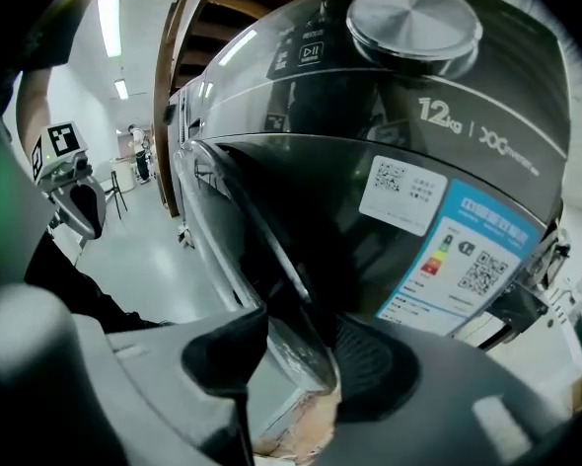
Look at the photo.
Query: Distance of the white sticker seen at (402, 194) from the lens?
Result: About 6.2 centimeters.
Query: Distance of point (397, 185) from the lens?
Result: About 6.2 centimeters.
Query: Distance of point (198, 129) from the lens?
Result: About 21.3 centimeters.
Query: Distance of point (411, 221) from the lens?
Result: About 6.3 centimeters.
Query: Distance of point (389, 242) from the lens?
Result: About 7.4 centimeters.
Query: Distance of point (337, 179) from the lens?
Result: About 8.3 centimeters.
